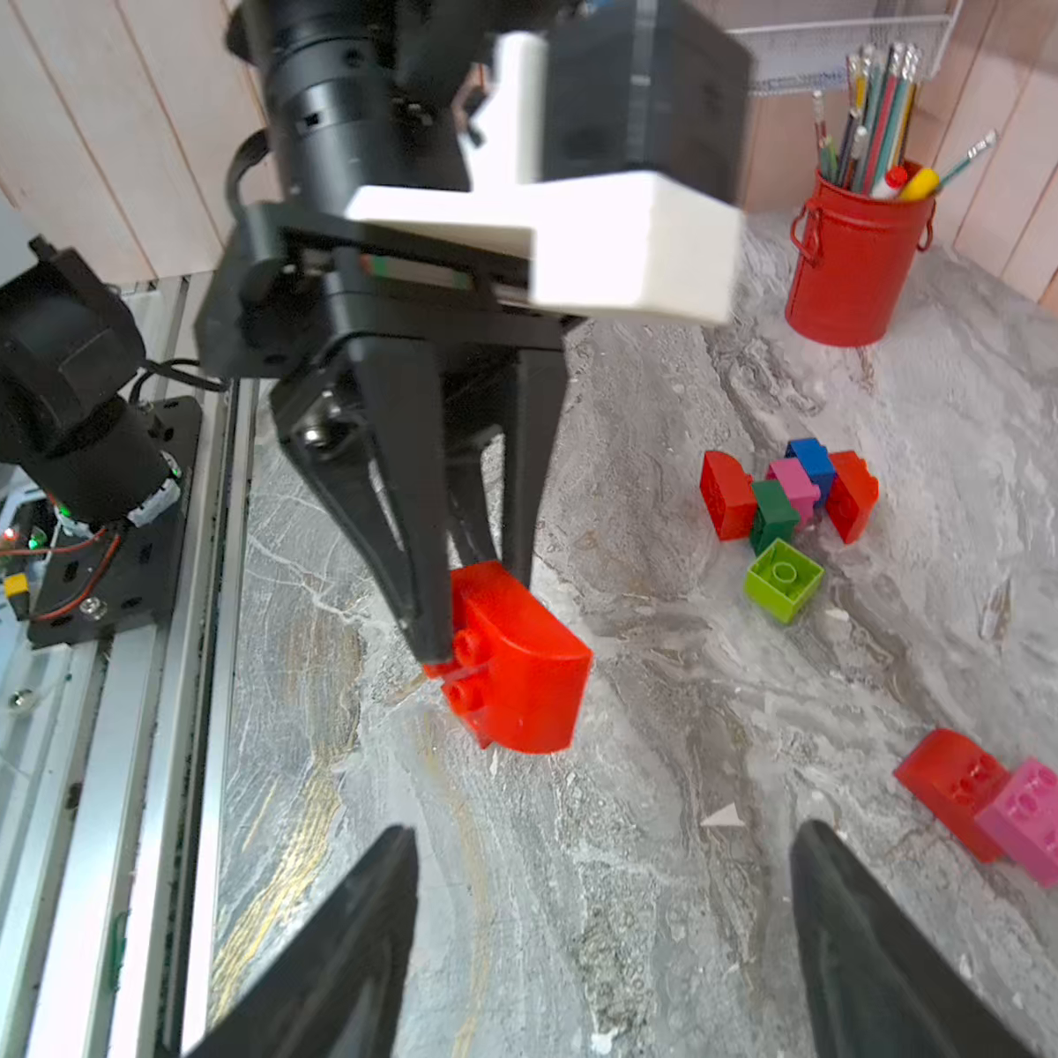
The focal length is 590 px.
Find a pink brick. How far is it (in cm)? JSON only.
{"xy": [1039, 821], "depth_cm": 23.8}
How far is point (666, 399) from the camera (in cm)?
47.3
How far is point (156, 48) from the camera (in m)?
0.474
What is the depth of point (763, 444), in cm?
43.7
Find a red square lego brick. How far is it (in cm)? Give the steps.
Position in the image: (951, 773)
Edge pixels: (940, 820), (998, 762)
Span in the image = sqrt((998 - 940)^2 + (820 - 762)^2) = 82 px
True span ≈ 3.6 cm
Distance = focal length * true span / span in the image = 590 * 3.6 / 82 = 25.9 cm
